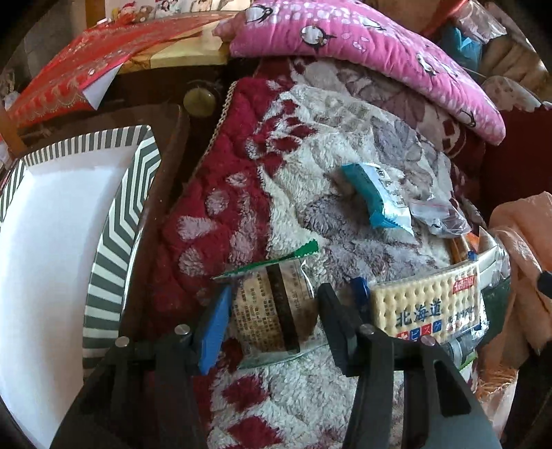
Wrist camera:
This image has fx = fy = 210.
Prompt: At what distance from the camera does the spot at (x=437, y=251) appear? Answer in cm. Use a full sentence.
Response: From the lens, the spot at (x=437, y=251) is about 17.6 cm away.

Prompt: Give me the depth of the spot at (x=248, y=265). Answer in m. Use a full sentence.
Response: Looking through the camera, the spot at (x=248, y=265) is about 0.120 m away.

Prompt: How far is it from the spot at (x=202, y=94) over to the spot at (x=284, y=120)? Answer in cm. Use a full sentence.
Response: Taking depth into account, the spot at (x=202, y=94) and the spot at (x=284, y=120) are 26.4 cm apart.

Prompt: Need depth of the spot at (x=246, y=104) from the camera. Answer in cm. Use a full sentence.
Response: Along the camera's viewing axis, the spot at (x=246, y=104) is 21.9 cm out.

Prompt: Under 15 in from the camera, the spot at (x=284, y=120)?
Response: yes

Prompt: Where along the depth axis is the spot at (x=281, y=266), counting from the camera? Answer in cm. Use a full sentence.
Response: The estimated depth of the spot at (x=281, y=266) from the camera is 11.2 cm.

